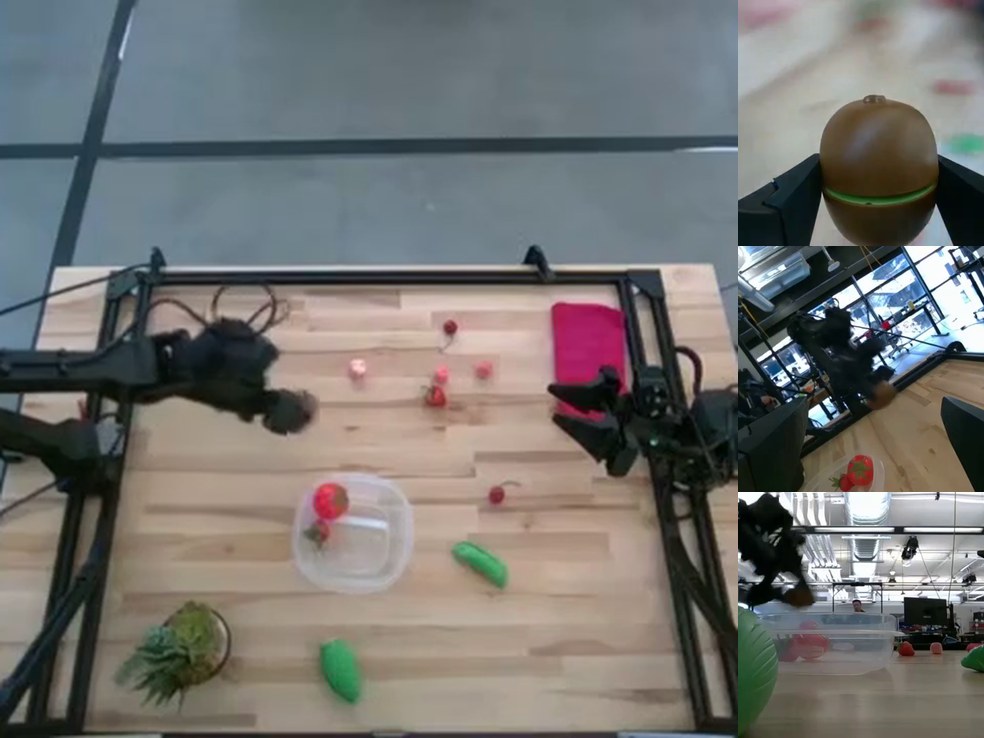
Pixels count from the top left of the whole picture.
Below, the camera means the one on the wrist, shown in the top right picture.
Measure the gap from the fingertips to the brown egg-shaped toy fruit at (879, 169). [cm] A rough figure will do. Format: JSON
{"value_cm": 3}

